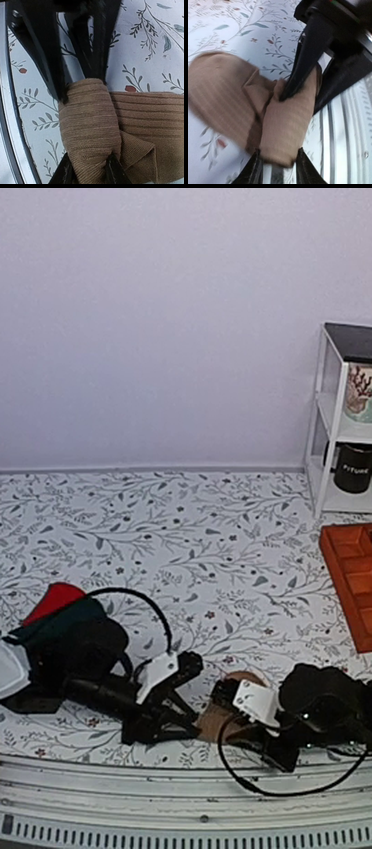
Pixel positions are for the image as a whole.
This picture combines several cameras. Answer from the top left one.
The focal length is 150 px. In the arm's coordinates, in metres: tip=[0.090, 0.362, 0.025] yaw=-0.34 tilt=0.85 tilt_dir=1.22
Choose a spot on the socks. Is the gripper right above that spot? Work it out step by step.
Socks: at (139, 121)
Spot straight below the gripper: (89, 156)
Gap right in the picture ≈ 0.041 m
Gap up in the picture ≈ 0.025 m
Picture right, in the arm's axes = (cos(yaw), sin(yaw)) = (cos(-0.34), sin(-0.34)) = (0.943, -0.333)
Picture up, in the arm's axes = (-sin(yaw), cos(yaw)) = (0.333, 0.943)
Move = gap right × picture right + gap up × picture up = 0.041 × (0.943, -0.333) + 0.025 × (0.333, 0.943) = (0.047, 0.010) m
Target = tip + move = (0.090, 0.362) + (0.047, 0.010) = (0.137, 0.372) m
Length of the move = √(0.047² + 0.010²) = 0.048 m
Lined up (within 0.02 m)? 0.048 ≥ 0.02, so no
